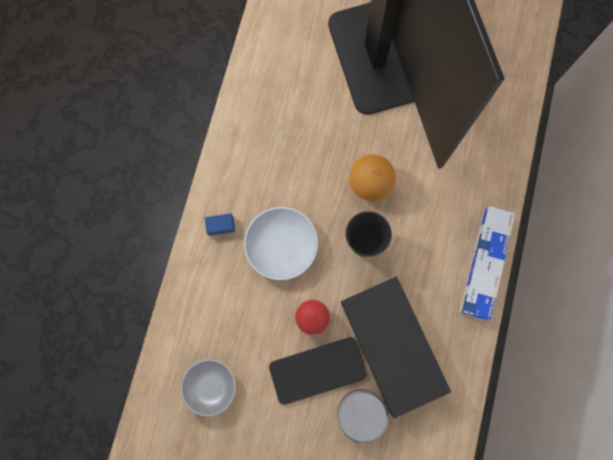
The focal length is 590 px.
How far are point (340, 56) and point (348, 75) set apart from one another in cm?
4.2

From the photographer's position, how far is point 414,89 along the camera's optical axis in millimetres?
984

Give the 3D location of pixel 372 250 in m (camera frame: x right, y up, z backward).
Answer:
(0.118, -0.037, -1.060)

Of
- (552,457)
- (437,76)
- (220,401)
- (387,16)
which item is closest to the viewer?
(437,76)

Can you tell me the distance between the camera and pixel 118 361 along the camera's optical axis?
178.8cm

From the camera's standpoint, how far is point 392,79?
1.116 m

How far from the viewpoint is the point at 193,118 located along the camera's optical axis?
6.341ft

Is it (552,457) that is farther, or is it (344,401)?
(552,457)

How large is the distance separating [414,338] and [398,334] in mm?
26

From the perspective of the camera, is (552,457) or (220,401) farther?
(552,457)

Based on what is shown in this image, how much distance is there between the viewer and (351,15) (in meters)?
1.143

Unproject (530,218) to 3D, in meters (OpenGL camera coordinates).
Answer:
(0.698, 0.037, -1.839)

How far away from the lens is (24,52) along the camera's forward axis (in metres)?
1.991

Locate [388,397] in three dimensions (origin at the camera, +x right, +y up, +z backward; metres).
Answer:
(0.136, -0.277, -0.975)

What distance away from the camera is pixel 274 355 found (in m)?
1.033

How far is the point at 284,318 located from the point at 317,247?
0.139 metres

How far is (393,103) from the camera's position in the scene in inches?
43.59

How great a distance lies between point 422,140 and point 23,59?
1523 millimetres

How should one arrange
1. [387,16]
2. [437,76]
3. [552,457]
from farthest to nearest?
[552,457] > [387,16] > [437,76]

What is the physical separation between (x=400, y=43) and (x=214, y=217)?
439mm

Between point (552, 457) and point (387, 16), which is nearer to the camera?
point (387, 16)

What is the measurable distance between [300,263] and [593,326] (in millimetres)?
647

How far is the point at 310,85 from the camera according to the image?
44.40 inches
